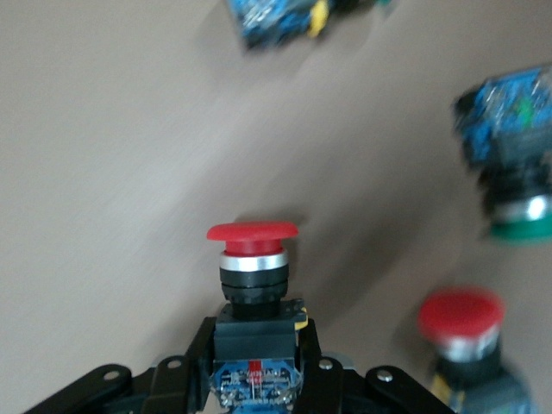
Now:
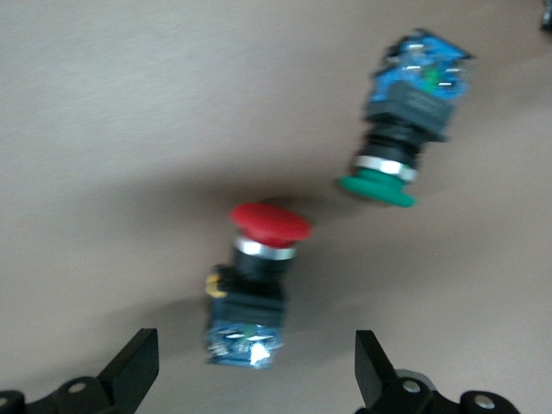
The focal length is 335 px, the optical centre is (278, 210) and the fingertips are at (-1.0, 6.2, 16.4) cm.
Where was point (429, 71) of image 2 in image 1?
[518, 106]
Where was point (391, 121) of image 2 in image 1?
[511, 169]
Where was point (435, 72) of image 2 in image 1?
[524, 104]
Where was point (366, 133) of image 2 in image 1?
[491, 193]
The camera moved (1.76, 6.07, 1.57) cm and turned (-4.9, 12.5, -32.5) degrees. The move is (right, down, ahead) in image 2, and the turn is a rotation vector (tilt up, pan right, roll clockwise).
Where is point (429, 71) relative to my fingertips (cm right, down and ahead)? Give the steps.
Same point in image 1: (518, 106)
Lens distortion: small
With the camera's turn undone = (518, 106) rotated by (4.9, -12.5, 32.5) degrees = (448, 202)
Parallax in y = 202 - 71 = 131 px
Pixels from centre = 202 - 210 = -8 px
Depth = (focal length * move down - pixels from centre * move ahead) / parallax = (335 * 6.07 - (-8) * 1.57) / 131 = (2033.45 - (-12.56)) / 131 = 2046.01 / 131 = 15.6 cm
Right of the camera = (x - centre x) * depth / focal length = (429 - 278) * 15.6 / 335 = 7.0 cm
Down from the camera = (y - centre y) * depth / focal length = (71 - 210) * 15.6 / 335 = -6.5 cm
From the fingertips = (right, down, depth) - fingertips = (7.0, -6.5, 15.6) - (-1.0, 6.2, 16.4) = (8.0, -12.7, -0.8) cm
Between the fingers? no
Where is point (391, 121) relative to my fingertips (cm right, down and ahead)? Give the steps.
Same point in image 1: (511, 169)
Lens distortion: small
With the camera's turn undone = (511, 169) rotated by (4.9, -12.5, 32.5) degrees = (413, 246)
Parallax in y = 246 - 121 = 125 px
Pixels from centre = 246 - 210 = 36 px
Depth = (focal length * move down - pixels from centre * move ahead) / parallax = (335 * 6.07 - 36 * 1.57) / 125 = (2033.45 - 56.52) / 125 = 1976.93 / 125 = 15.8 cm
Right of the camera = (x - centre x) * depth / focal length = (391 - 278) * 15.8 / 335 = 5.3 cm
Down from the camera = (y - centre y) * depth / focal length = (121 - 210) * 15.8 / 335 = -4.2 cm
From the fingertips = (right, down, depth) - fingertips = (5.3, -4.2, 15.8) - (-1.0, 6.2, 16.4) = (6.3, -10.4, -0.6) cm
Between the fingers? no
